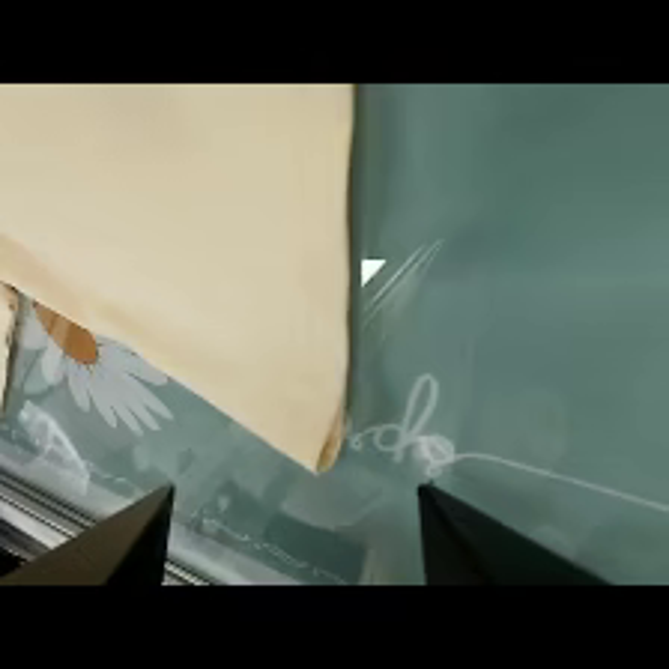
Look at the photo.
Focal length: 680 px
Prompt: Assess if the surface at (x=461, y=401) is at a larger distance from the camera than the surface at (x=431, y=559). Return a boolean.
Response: true

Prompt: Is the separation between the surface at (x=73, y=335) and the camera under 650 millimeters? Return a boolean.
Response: true

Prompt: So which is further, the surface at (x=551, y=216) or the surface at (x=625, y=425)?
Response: surface at (x=625, y=425)

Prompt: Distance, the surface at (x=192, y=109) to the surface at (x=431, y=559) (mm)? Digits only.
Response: 143

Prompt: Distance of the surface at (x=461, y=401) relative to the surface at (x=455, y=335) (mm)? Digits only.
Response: 26

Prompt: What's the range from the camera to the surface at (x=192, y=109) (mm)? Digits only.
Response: 197

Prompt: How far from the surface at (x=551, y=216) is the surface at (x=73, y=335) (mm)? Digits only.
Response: 245

